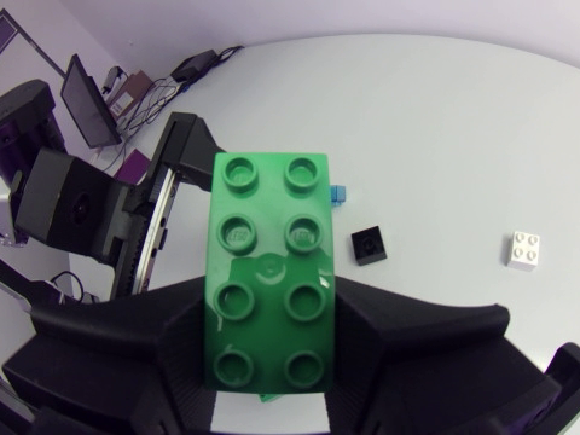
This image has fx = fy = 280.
What distance is the spot at column 470, row 154 from the camera at?
Answer: approximately 0.282 meters
How far is the spot at column 402, row 27 located from the spot at column 486, row 204?
Answer: approximately 0.469 meters
The spot at column 402, row 27 and the spot at column 486, row 204: which one is nearer to the camera?
Answer: the spot at column 486, row 204
What's the camera's distance to the spot at column 135, row 112?
Answer: approximately 1.130 meters
Tell me the distance from the viewpoint to the spot at column 338, row 248.
Answer: approximately 0.312 meters
The spot at column 222, row 340 is how far from the camera?
Answer: approximately 0.073 meters
